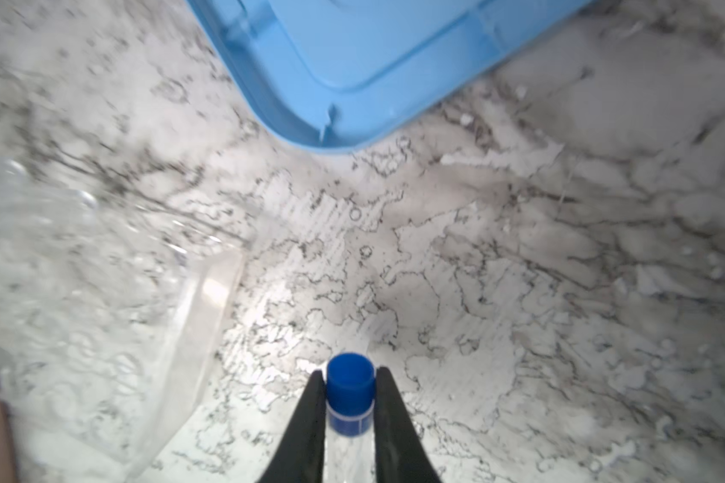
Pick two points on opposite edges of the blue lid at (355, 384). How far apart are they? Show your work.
Actual size ≈ 1.4 cm
Edge pixels: (326, 384), (374, 384)
Size in pixels = 374 − 326 = 48 px
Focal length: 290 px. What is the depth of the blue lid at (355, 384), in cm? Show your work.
Distance = focal length × actual size / size in pixels = 290 × 1.4 / 48 = 8.5 cm
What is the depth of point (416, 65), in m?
0.11
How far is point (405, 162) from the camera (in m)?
0.12
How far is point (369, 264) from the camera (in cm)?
12.4
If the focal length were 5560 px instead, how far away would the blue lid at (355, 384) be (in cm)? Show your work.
Distance = focal length × actual size / size in pixels = 5560 × 1.4 / 48 = 162.2 cm
